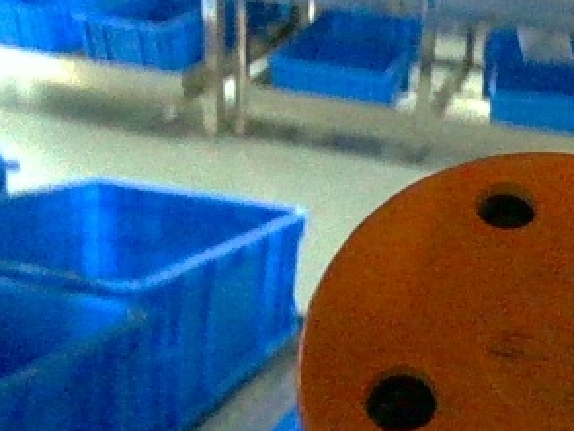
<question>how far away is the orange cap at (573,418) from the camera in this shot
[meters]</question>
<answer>0.060 meters</answer>
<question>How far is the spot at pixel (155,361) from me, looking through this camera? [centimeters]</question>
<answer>66.8 centimeters</answer>
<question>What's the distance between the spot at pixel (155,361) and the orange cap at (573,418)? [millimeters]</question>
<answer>631 millimeters</answer>
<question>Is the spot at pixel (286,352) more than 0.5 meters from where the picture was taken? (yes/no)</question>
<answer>yes</answer>
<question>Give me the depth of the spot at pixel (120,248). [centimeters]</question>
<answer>112.5 centimeters</answer>
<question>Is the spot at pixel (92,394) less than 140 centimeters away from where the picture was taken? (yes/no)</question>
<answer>yes</answer>
